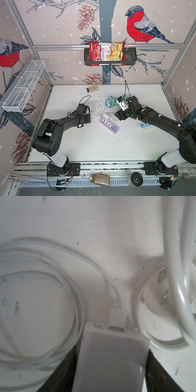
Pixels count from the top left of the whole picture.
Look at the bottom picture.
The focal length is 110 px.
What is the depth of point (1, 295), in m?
0.090
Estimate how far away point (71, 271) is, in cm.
9.9
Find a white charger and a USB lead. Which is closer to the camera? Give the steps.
White charger: at (110, 365), depth ≈ 7.4 cm
USB lead: at (118, 297), depth ≈ 10.4 cm
Comparison: 7.4 < 10.4
Closer to the camera: white charger
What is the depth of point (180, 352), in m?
0.111
